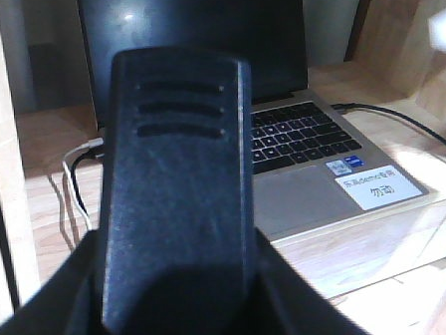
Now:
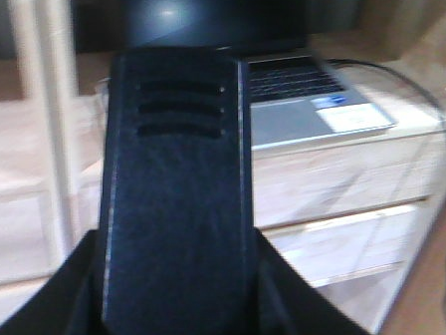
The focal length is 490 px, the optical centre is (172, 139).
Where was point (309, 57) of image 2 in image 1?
[311, 103]
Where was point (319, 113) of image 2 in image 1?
[335, 183]
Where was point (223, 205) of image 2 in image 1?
moved
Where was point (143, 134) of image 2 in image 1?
moved
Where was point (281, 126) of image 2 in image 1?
[294, 206]
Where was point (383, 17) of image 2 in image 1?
[385, 47]
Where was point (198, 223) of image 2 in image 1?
moved
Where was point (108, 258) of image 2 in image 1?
moved
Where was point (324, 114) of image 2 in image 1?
[341, 184]
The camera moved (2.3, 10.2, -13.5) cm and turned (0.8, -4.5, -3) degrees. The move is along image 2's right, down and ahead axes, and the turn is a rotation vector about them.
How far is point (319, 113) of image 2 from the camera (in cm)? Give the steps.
Match in image 1: (335, 183)
Lens distortion: small
Without the rotation = (335, 183) rotated by (-0.8, 4.5, 3) degrees = (376, 201)
Shift in y = 201 - 113 = 88 px
Pixels from centre = 201 - 139 = 62 px
Depth = (focal length × move down - pixels from centre × move ahead) / shift = (490 × 10.2 - 62 × (-13.5)) / 88 = (4998 - (-837)) / 88 = 5835 / 88 = 66.3 cm
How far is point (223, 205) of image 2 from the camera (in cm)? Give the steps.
Match in image 1: it moved, so can't triangulate
Estimated depth ≈ 10.4 cm
